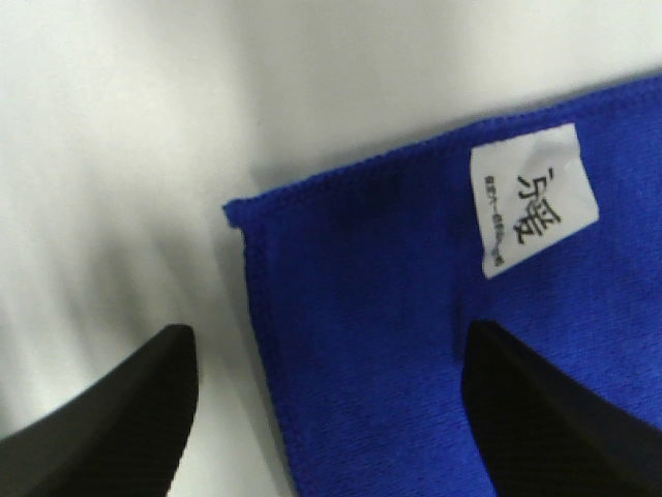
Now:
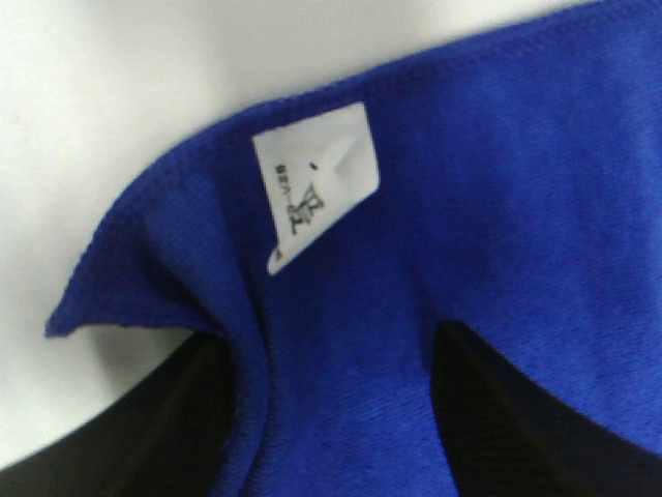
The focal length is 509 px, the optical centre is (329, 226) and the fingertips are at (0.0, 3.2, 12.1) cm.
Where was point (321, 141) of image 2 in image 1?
[532, 156]
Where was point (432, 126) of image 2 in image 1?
[631, 150]
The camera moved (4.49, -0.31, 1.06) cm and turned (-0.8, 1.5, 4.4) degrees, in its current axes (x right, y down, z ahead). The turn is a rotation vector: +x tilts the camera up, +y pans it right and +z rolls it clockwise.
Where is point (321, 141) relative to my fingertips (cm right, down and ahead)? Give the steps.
Match in image 1: (532, 156)
Lens distortion: small
With the camera's turn undone = (532, 156) rotated by (0.8, -1.5, -4.4) degrees = (511, 135)
Disparity in x = 511 - 321 = 190 px
Pixels from centre = 511 - 329 = 182 px
Depth = (focal length * move right - pixels from centre * move ahead) / disparity = (509 * 4.49 - 182 * 1.06) / 190 = (2285.41 - 192.92) / 190 = 2092.49 / 190 = 11.0 cm
Right of the camera = (x - centre x) * depth / focal length = (321 - 329) * 11.0 / 509 = -0.2 cm
Down from the camera = (y - centre y) * depth / focal length = (141 - 226) * 11.0 / 509 = -1.8 cm
Offset = (right, down, depth) - fingertips = (-0.2, -1.8, 11.0) - (0.0, 3.2, 12.1) = (-0.2, -5.0, -1.1) cm
Is that point where the fingertips would close? no
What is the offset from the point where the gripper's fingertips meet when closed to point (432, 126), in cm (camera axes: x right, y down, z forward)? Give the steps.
Match in image 1: (631, 150)
Lens distortion: small
With the camera's turn undone = (631, 150) rotated by (0.8, -1.5, -4.4) degrees = (607, 122)
Disparity in x = 607 - 432 = 175 px
Pixels from centre = 607 - 329 = 278 px
Depth = (focal length * move right - pixels from centre * move ahead) / disparity = (509 * 4.49 - 278 * 1.06) / 175 = (2285.41 - 294.68) / 175 = 1990.73 / 175 = 11.4 cm
Right of the camera = (x - centre x) * depth / focal length = (432 - 329) * 11.4 / 509 = 2.3 cm
Down from the camera = (y - centre y) * depth / focal length = (126 - 226) * 11.4 / 509 = -2.2 cm
Offset = (right, down, depth) - fingertips = (2.3, -2.2, 11.4) - (0.0, 3.2, 12.1) = (2.3, -5.4, -0.7) cm
Is that point where the fingertips would close? no
